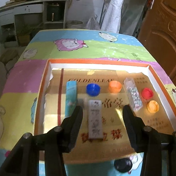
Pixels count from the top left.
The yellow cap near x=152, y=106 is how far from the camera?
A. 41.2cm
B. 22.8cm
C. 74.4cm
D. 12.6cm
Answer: B.
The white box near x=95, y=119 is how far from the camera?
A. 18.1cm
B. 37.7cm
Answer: A.
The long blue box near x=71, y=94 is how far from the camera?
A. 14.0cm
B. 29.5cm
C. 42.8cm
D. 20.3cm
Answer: D.
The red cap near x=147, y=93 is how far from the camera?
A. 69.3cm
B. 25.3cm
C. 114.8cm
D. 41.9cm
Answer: B.
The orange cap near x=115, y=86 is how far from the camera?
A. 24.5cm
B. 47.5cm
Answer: A.
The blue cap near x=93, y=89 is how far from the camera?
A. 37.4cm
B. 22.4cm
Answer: B.
